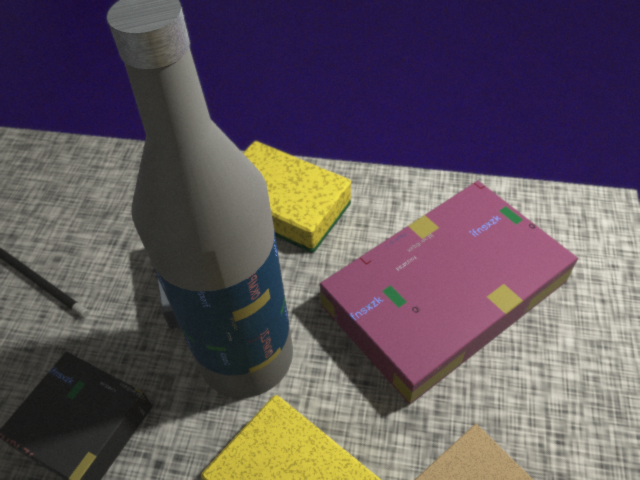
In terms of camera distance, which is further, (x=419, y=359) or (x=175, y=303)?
(x=419, y=359)

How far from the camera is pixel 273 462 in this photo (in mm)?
401

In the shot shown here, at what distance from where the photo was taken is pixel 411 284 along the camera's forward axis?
47.6cm

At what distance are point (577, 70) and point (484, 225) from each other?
6.244ft

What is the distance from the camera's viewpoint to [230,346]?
0.40 meters

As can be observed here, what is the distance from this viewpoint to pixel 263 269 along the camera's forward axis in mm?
357

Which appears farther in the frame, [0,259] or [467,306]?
[0,259]

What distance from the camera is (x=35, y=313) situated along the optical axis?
51.6 cm

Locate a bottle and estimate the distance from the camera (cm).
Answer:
(202, 211), 30.4 cm

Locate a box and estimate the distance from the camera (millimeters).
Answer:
(444, 287), 473 millimeters

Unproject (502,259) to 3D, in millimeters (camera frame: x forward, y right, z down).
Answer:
(487, 147, 16)

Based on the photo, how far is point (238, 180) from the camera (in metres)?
0.31

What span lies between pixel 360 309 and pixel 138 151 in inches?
12.33

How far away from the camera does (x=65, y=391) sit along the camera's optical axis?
441 mm

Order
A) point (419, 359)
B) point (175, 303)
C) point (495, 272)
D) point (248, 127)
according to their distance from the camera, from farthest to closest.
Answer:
point (248, 127)
point (495, 272)
point (419, 359)
point (175, 303)

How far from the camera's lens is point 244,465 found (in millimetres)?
400

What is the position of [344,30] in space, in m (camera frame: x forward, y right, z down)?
(2.352, 0.095, -0.812)

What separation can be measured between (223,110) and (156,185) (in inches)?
73.14

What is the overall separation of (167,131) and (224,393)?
0.25 metres
